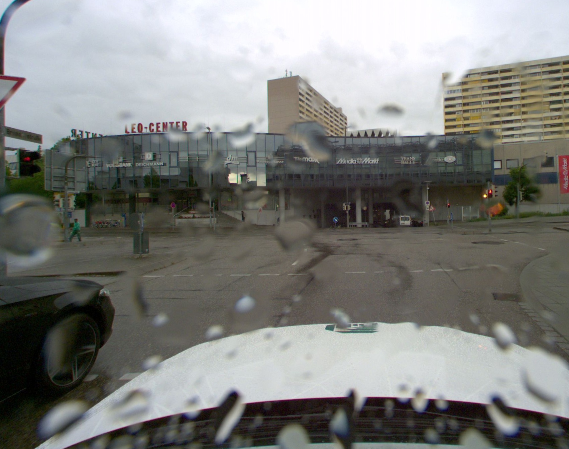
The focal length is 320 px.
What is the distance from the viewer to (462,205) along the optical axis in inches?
1712

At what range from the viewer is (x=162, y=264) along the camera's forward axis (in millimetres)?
10261

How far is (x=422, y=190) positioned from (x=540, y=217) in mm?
16405

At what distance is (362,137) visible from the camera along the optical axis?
4373 centimetres

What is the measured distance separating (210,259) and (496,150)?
49.7 metres

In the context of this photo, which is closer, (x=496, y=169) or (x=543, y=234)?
(x=543, y=234)

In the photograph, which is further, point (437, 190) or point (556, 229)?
point (437, 190)

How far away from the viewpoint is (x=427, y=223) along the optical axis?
142 ft

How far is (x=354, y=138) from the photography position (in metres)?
43.8

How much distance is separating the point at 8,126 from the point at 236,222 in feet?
129

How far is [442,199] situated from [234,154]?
3288 cm

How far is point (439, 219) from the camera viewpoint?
48.7 m

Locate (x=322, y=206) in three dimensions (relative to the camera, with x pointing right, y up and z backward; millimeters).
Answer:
(7111, 3157, -58149)

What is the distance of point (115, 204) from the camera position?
54242mm

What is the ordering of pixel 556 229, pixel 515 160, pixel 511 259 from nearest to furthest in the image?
1. pixel 511 259
2. pixel 556 229
3. pixel 515 160

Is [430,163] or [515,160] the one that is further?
[515,160]

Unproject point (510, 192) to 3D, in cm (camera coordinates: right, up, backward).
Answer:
(3071, 416, -3888)

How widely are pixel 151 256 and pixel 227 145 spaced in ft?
107

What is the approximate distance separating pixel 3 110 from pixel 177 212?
4135cm

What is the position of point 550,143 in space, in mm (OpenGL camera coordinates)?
(39392, 11693, -40719)

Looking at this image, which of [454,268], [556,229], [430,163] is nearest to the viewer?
[454,268]

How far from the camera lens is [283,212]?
46.6 m

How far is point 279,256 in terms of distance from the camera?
11648 mm
